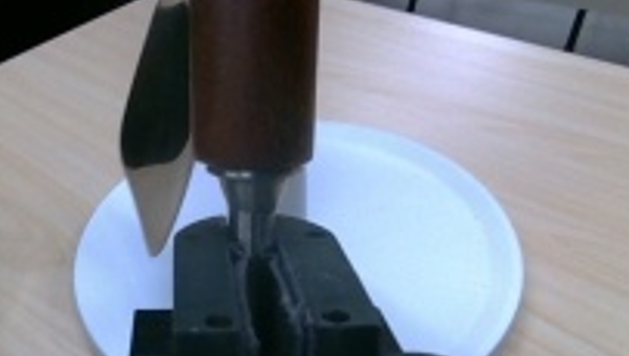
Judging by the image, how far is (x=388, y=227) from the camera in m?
0.335

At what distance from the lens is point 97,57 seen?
0.519 m

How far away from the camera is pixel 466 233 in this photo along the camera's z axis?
0.331 metres

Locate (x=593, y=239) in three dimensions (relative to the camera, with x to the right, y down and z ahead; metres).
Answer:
(0.129, 0.030, 0.345)

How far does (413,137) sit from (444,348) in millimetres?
168

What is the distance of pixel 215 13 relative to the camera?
0.309ft

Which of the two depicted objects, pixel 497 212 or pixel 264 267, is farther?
pixel 497 212

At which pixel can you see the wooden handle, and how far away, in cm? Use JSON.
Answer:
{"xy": [258, 17], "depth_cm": 9.4}

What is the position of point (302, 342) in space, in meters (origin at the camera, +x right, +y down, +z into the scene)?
(-0.002, 0.019, 0.079)

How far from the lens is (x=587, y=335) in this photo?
298 millimetres

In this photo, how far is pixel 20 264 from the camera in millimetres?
331

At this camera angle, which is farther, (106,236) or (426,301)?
(106,236)

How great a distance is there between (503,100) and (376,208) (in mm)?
145

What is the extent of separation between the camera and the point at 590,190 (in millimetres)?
375

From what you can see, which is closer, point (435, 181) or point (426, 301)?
point (426, 301)

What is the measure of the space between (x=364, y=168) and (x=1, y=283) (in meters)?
0.200

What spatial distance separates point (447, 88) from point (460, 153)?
0.071 meters

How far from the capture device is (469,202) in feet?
1.149
